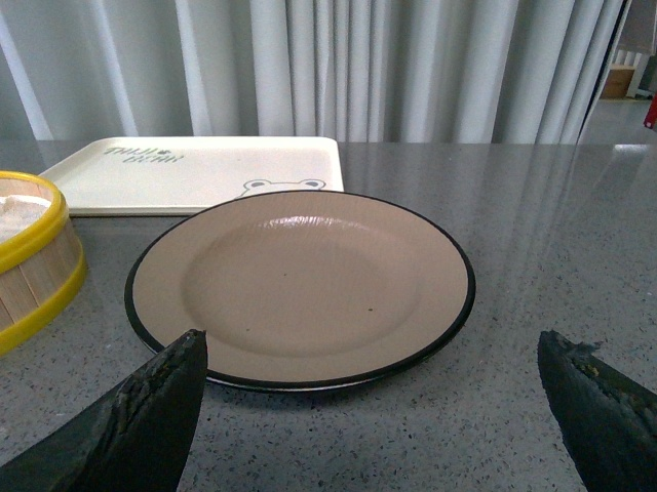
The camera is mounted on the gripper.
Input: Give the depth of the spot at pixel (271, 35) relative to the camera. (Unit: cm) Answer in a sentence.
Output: From where the picture was taken, the spot at pixel (271, 35) is about 59.5 centimeters away.
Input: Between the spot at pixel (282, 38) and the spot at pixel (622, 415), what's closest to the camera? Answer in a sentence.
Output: When the spot at pixel (282, 38) and the spot at pixel (622, 415) are compared by distance to the camera, the closer is the spot at pixel (622, 415).
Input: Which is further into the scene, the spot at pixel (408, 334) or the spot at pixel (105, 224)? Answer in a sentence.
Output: Given the spot at pixel (408, 334) and the spot at pixel (105, 224), the farther one from the lens is the spot at pixel (105, 224).
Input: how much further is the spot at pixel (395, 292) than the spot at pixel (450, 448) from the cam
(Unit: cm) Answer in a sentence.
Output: The front-to-back separation from the spot at pixel (450, 448) back to the spot at pixel (395, 292) is 7.5 centimeters.
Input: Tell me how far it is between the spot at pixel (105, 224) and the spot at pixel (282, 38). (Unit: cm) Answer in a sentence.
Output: The spot at pixel (282, 38) lies at a distance from the spot at pixel (105, 224) of about 37.4 centimeters.
